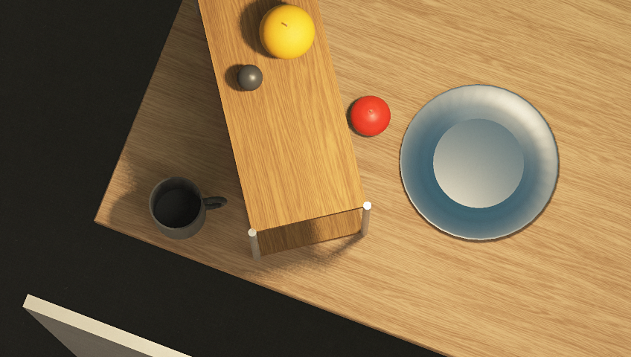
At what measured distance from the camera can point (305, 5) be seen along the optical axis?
11.522ft

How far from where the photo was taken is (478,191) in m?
3.734

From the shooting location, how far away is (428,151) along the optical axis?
147.31 inches

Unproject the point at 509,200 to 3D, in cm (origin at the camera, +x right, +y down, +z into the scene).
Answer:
(30.7, 3.5, 372.9)

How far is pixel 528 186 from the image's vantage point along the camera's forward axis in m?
3.730

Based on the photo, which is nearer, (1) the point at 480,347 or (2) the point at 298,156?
(2) the point at 298,156

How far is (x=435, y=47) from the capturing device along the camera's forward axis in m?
3.777

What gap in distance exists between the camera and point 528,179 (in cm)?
373.3

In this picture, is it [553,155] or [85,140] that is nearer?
[553,155]

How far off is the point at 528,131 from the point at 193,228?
0.556m

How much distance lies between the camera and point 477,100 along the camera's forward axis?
3750mm

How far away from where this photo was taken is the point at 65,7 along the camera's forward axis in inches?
183.30

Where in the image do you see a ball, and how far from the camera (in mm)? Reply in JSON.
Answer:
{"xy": [249, 77], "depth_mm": 3453}

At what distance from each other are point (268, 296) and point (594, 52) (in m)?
1.043

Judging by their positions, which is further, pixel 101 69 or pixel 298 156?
pixel 101 69

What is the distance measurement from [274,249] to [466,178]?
1.066 ft

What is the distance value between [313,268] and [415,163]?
0.232 m

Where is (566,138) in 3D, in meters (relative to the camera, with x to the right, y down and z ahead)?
(0.400, -0.063, 3.752)
